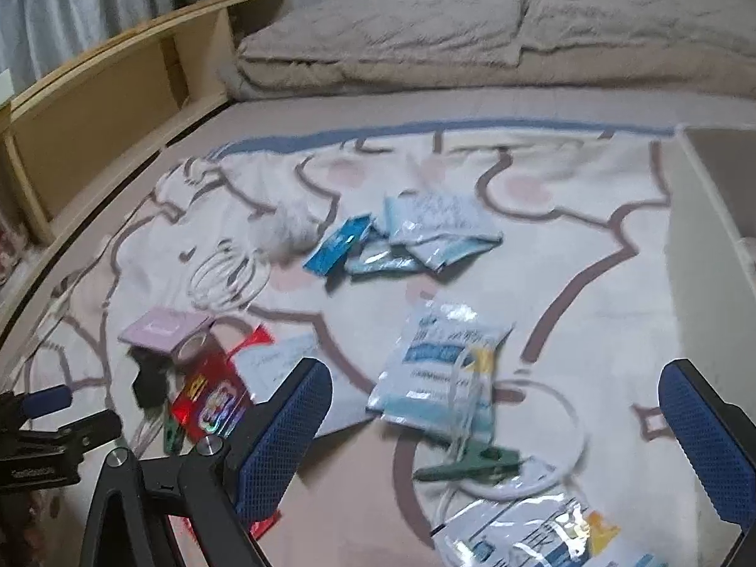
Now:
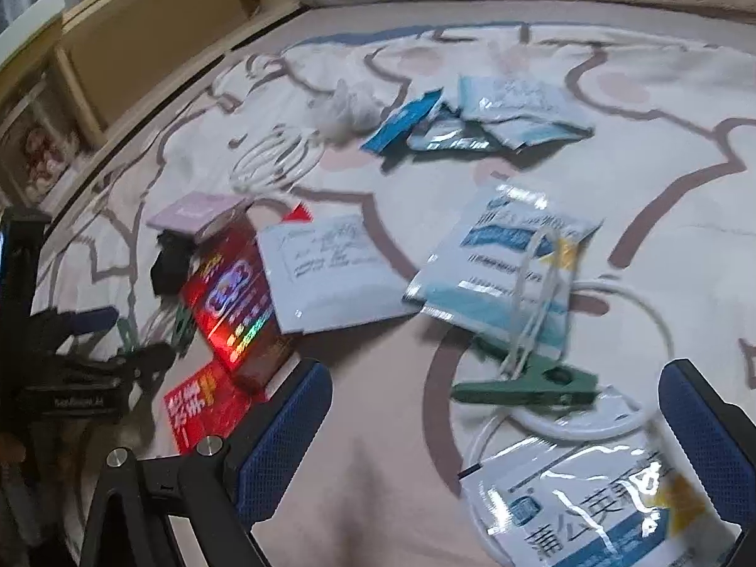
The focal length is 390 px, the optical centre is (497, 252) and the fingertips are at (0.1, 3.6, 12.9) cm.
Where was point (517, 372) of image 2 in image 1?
[460, 455]
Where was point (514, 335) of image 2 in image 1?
[454, 428]
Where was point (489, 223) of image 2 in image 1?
[423, 341]
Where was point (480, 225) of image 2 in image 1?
[416, 343]
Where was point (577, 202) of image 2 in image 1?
[492, 311]
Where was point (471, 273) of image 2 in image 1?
[414, 384]
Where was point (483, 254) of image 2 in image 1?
[422, 368]
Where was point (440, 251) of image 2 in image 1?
[388, 367]
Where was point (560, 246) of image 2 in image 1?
[480, 355]
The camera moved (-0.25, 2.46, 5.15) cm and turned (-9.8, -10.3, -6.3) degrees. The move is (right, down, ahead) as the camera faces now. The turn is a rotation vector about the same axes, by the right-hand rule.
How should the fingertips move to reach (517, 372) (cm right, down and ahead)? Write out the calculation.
In image 1: (460, 455)
Lens distortion: too large to triangulate
Depth: about 13.6 cm
Right of the camera = (x - centre x) * depth / focal length = (517 - 497) * 13.6 / 390 = 0.7 cm
Down from the camera = (y - centre y) * depth / focal length = (372 - 252) * 13.6 / 390 = 4.2 cm
From the fingertips = (right, down, depth) - fingertips = (0.7, 4.2, 13.6) - (0.1, 3.6, 12.9) = (0.6, 0.6, 0.7) cm
Is that point where the fingertips would close? yes
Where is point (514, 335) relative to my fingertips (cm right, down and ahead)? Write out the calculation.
In image 1: (454, 428)
Lens distortion: too large to triangulate
Depth: about 14.9 cm
Right of the camera = (x - centre x) * depth / focal length = (514 - 497) * 14.9 / 390 = 0.6 cm
Down from the camera = (y - centre y) * depth / focal length = (335 - 252) * 14.9 / 390 = 3.2 cm
From the fingertips = (right, down, depth) - fingertips = (0.6, 3.2, 14.9) - (0.1, 3.6, 12.9) = (0.5, -0.4, 2.0) cm
Is that point where the fingertips would close? no
